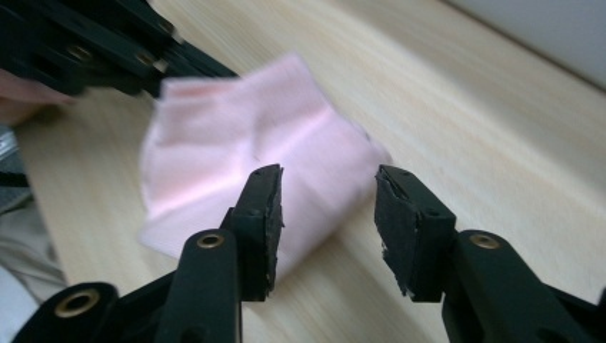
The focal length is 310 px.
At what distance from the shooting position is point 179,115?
0.142 metres

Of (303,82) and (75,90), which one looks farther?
(303,82)

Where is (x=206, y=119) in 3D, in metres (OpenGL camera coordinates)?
(-0.045, 0.024, -0.146)

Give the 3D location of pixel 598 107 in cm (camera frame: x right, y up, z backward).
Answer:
(13.4, 2.9, -14.0)

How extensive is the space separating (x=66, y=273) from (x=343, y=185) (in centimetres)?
13.6

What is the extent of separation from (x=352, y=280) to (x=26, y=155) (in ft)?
0.655

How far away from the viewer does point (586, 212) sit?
122mm

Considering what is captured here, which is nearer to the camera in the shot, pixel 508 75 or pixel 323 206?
pixel 323 206

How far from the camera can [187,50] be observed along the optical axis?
14.8 cm

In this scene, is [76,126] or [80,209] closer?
[80,209]

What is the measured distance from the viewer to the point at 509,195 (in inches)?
5.11

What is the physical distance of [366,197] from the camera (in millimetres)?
138

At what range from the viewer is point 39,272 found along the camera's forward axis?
0.210m

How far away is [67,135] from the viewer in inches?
7.28

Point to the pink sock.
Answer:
[236,150]

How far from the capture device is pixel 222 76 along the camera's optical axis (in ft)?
0.495

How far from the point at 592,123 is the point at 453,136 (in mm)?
59

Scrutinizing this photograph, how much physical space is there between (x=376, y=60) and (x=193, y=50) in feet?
0.318
